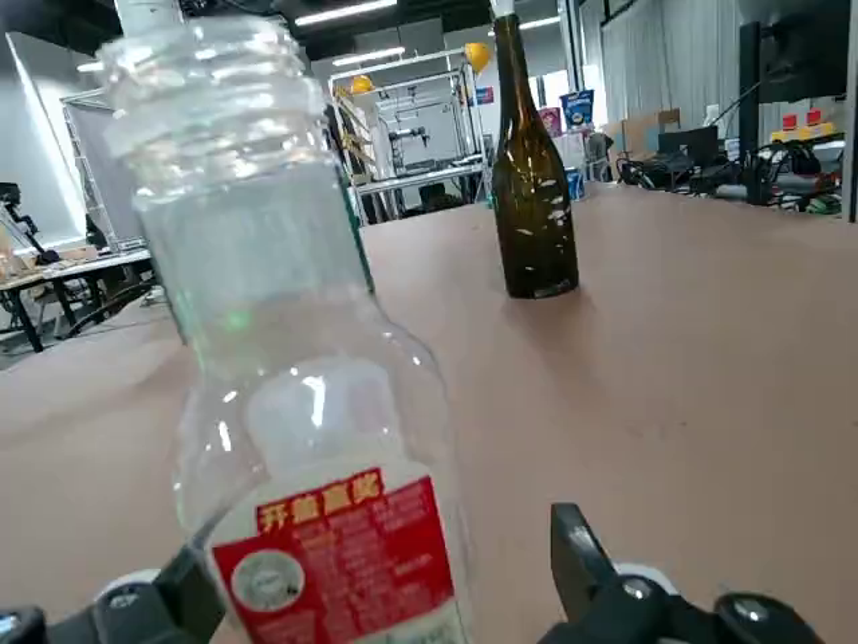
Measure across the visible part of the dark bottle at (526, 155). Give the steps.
True span ≈ 6.6 cm
Endpoints: (496, 159), (557, 152)
Apparent span = √((557 − 496)² + (159 − 152)²) = 61 px
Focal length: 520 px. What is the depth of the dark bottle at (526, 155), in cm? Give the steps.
Depth = focal length × true span / apparent span = 520 × 6.6 / 61 = 56.3 cm
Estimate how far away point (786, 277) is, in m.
0.49
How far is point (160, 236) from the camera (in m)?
0.09
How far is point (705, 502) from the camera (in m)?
0.24
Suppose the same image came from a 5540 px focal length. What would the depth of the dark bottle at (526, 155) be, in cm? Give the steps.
Depth = focal length × true span / apparent span = 5540 × 6.6 / 61 = 599.4 cm
